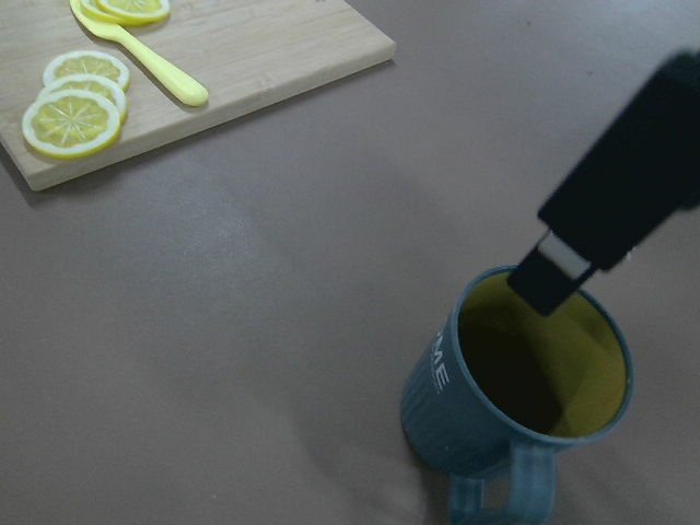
depth reading for the surface at (275, 229):
36.2 cm
the surface at (570, 333) range from camera:
26.6 cm
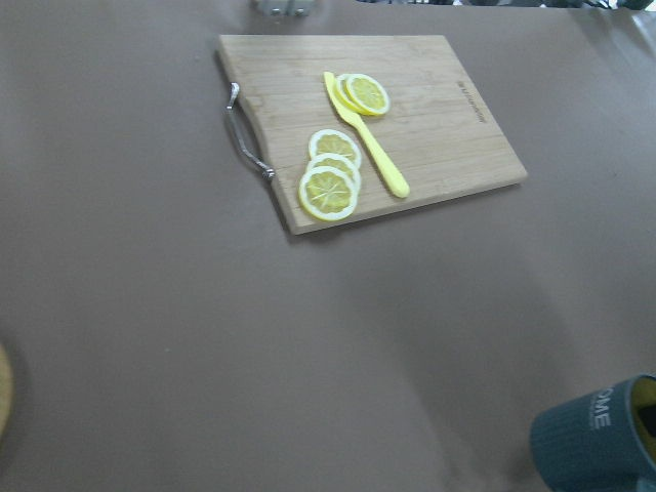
depth reading for the surface at (209, 249):
41.6 cm
the surface at (252, 260) range from camera:
42.5 cm
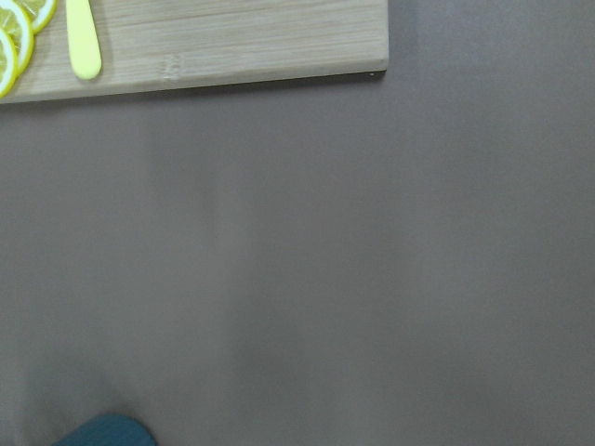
depth reading for the surface at (334, 189):
29.1 cm
the surface at (128, 213) range from camera:
32.0 cm
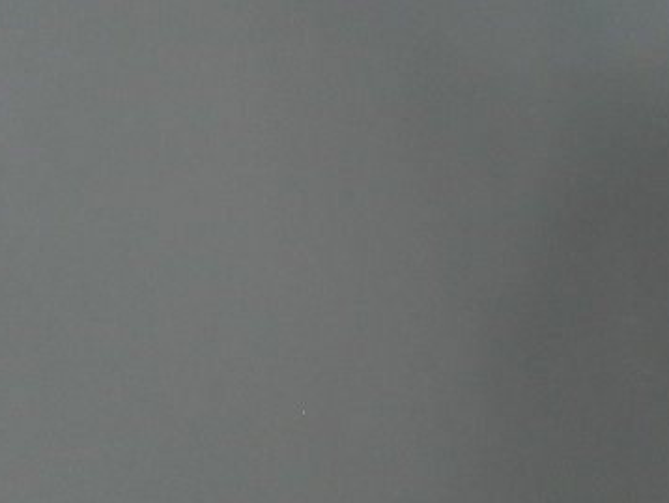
depth reading for the surface at (529, 315):
37.0 cm
the surface at (45, 318) range from camera:
37.3 cm
